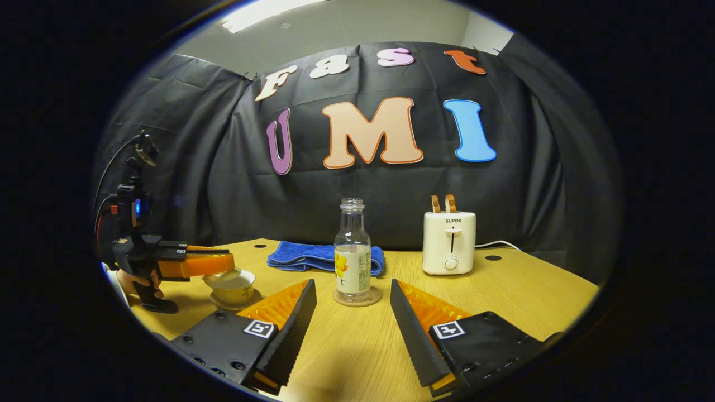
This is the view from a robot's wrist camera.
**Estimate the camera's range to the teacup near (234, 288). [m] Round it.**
0.20 metres.

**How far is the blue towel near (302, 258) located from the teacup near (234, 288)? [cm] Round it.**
24 centimetres.

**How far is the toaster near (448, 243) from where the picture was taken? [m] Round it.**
0.35 metres.

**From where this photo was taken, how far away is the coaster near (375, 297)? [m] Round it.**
0.29 metres.

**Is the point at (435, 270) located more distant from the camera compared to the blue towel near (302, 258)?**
No.

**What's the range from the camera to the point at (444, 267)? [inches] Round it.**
14 inches.

